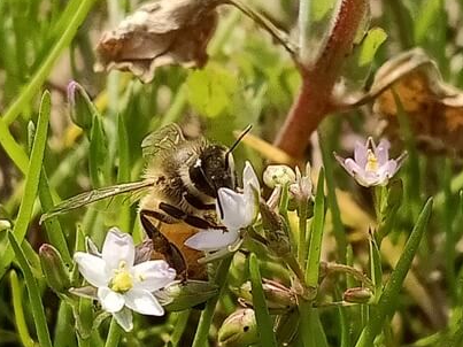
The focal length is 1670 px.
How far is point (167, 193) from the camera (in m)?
0.123
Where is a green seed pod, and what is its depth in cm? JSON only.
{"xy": [186, 294], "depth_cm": 11.7}
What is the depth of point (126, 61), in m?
0.156
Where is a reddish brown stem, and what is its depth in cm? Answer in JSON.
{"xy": [324, 72], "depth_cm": 15.0}
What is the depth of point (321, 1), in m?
0.148
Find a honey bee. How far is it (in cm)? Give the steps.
Pixel: (172, 192)
Edge pixels: (41, 220), (248, 130)
Size in pixels = √((248 − 41)² + (220 − 130)²) = 226 px
Real size ≈ 1.7 cm
Depth = focal length × real size ÷ size in pixels = 1670 × 1.7 ÷ 226 = 12.6 cm
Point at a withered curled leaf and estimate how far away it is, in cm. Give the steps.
Pixel: (174, 30)
Edge pixels: (98, 55), (249, 7)
Size in pixels = √((249 − 98)² + (55 − 7)²) = 158 px
Real size ≈ 1.5 cm
Depth = focal length × real size ÷ size in pixels = 1670 × 1.5 ÷ 158 = 15.9 cm
